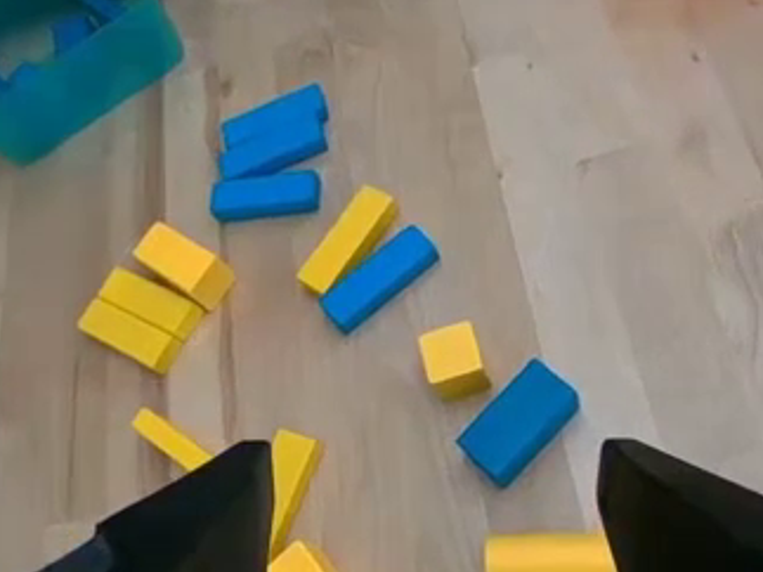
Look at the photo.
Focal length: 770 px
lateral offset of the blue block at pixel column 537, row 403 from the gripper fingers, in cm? 7.4 cm right
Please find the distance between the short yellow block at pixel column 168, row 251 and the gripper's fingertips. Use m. 0.422 m
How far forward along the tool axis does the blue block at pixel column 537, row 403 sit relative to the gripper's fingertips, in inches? 10.1 in
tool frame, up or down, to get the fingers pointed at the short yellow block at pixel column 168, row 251 down
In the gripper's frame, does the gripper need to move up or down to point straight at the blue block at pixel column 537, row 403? down
